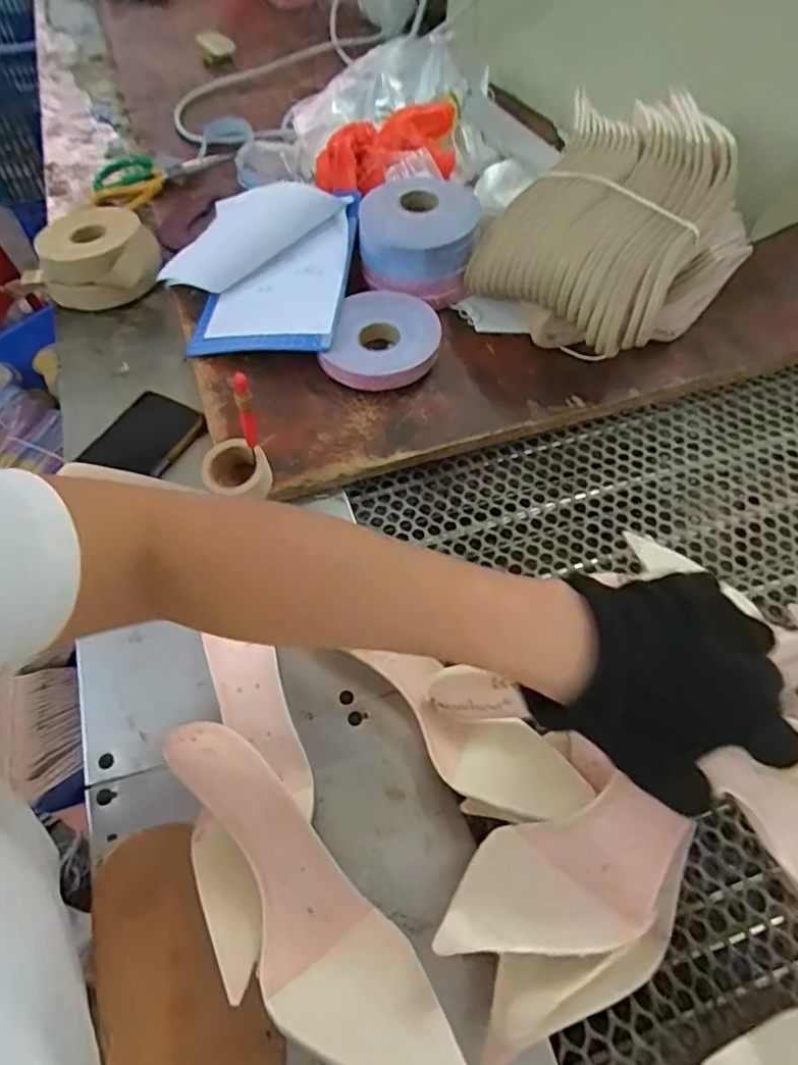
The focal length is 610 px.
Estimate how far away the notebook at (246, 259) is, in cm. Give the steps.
Edges: (161, 270), (349, 270)
Actual size ≈ 19.2 cm
Apparent size = 349 - 161 = 188 px
Depth = focal length * actual size / apparent size = 610 * 19.2 / 188 = 62.3 cm
